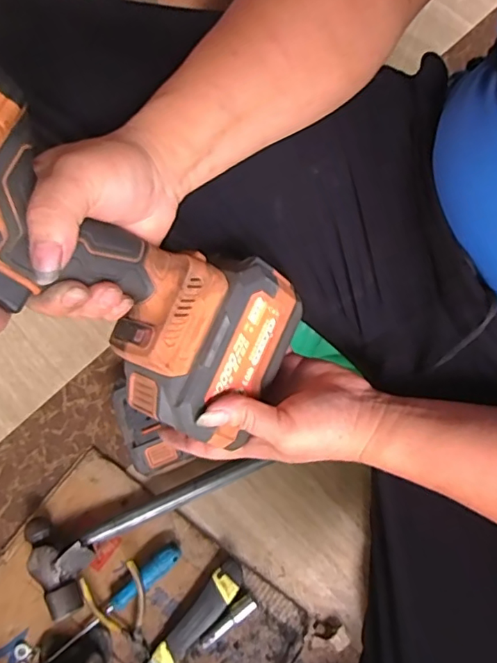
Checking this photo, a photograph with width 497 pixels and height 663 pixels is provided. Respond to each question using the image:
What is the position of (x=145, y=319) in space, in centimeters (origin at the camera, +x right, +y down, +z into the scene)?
(-6.3, -0.7, 33.0)

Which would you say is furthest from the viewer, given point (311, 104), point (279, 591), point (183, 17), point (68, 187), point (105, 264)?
point (279, 591)

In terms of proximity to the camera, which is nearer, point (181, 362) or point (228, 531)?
point (181, 362)

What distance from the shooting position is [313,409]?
13.06 inches

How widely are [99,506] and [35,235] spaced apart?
510 mm

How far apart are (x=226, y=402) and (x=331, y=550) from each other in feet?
1.36

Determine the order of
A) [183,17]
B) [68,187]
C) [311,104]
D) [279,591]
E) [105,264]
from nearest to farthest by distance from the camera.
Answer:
[68,187] → [105,264] → [311,104] → [183,17] → [279,591]

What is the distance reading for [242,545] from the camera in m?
0.66

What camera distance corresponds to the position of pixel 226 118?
0.33 metres

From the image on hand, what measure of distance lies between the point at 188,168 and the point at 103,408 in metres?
0.49

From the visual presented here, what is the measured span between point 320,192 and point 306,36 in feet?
0.34

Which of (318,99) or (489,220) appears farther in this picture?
(318,99)

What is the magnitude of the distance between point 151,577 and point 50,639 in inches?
5.53

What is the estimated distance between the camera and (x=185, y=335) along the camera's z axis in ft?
1.07

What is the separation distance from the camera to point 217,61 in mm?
323

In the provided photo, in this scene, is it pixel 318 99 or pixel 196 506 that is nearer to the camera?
pixel 318 99

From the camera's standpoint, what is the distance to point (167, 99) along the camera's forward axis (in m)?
0.32

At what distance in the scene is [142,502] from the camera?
0.67m

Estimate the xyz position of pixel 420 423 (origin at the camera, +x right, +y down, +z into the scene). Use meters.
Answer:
(0.111, 0.059, 0.332)

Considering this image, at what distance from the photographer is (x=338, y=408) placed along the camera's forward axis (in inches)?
13.22

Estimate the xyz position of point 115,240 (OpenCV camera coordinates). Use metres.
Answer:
(-0.076, -0.052, 0.305)

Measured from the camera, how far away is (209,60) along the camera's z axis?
32.4cm

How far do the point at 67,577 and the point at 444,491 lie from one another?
0.49 meters
